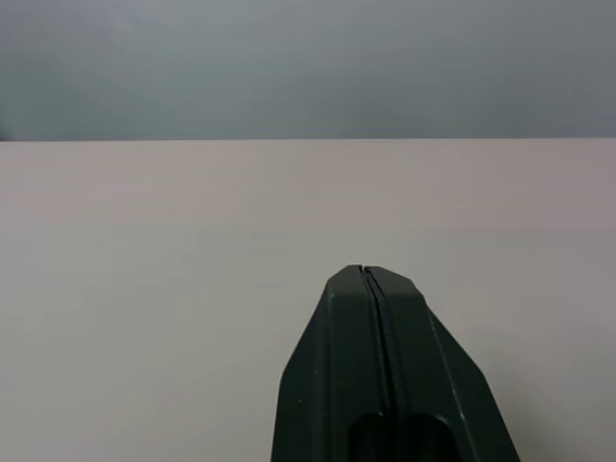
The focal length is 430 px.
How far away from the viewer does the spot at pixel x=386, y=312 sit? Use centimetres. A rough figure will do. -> Roughly 7 cm
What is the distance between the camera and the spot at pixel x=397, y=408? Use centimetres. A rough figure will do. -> Roughly 6 cm
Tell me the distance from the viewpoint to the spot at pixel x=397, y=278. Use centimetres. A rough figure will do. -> Roughly 8 cm
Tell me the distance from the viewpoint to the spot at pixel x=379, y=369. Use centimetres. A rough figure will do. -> Roughly 6 cm
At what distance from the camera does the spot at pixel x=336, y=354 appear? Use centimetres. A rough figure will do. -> Roughly 6 cm
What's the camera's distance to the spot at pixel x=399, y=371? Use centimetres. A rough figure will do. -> Roughly 6 cm
